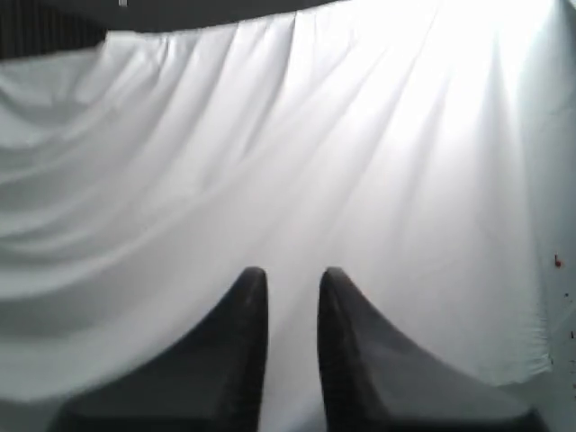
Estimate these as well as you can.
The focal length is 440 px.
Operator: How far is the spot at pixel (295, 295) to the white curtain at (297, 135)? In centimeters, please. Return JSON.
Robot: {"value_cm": 37.2}
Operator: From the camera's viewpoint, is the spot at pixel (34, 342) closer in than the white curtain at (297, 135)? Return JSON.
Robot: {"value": false}
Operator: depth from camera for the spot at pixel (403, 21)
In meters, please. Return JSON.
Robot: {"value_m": 0.969}
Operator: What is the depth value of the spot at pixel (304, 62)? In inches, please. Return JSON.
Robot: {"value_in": 41.5}
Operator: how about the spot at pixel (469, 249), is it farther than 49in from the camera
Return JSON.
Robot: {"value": false}
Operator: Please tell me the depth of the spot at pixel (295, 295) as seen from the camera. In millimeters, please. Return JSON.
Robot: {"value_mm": 1018}
